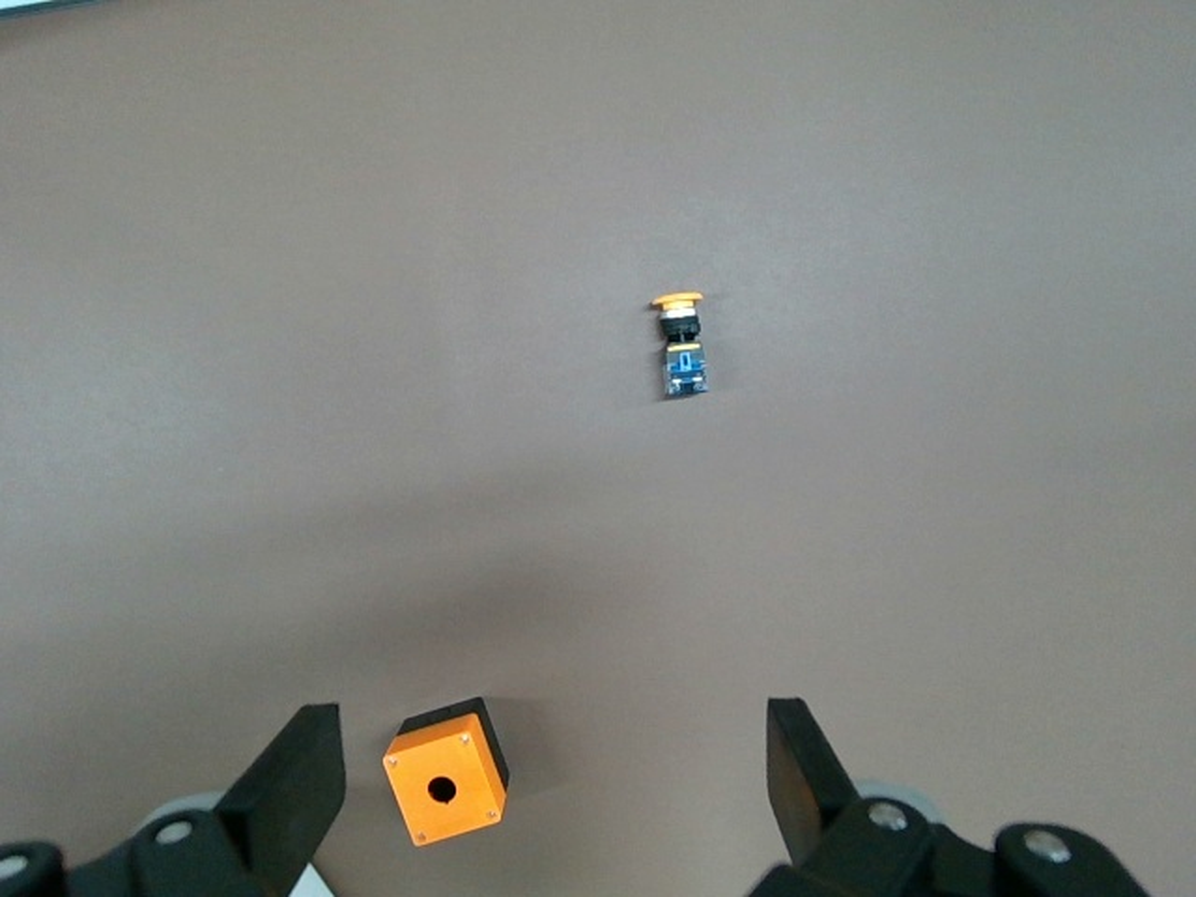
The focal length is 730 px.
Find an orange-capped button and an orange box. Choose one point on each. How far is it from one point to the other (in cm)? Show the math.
Orange-capped button: at (679, 346), depth ≈ 54.7 cm
Orange box: at (447, 772), depth ≈ 55.2 cm
Offset across the image ≈ 37.0 cm
Depth offset = 55.2 − 54.7 = 0.5 cm
Distance = √(offset across the image² + depth offset²) = √(37.0² + 0.5²) = 37.0 cm
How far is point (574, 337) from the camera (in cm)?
58.0
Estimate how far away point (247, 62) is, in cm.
55.8
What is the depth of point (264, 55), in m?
0.557
